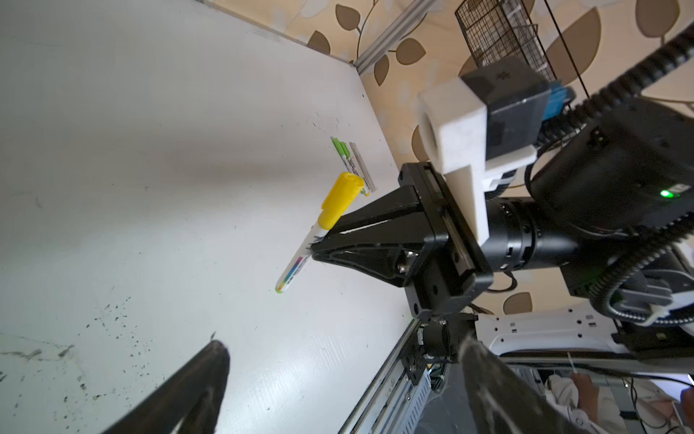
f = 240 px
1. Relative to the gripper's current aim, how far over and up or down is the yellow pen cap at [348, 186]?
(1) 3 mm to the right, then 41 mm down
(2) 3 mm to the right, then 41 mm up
2
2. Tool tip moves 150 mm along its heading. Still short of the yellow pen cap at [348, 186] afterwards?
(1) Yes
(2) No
2
